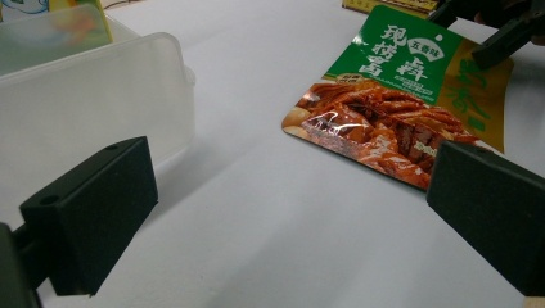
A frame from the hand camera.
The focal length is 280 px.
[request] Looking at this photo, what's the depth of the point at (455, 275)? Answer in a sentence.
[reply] The depth is 154 mm.
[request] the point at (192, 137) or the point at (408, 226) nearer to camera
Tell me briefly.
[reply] the point at (408, 226)
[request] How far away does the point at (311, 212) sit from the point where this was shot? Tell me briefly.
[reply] 176 mm or so.
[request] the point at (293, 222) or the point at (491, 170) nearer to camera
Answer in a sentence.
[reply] The point at (491, 170) is nearer the lens.
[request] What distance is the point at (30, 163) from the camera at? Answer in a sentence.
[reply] The depth is 127 mm.
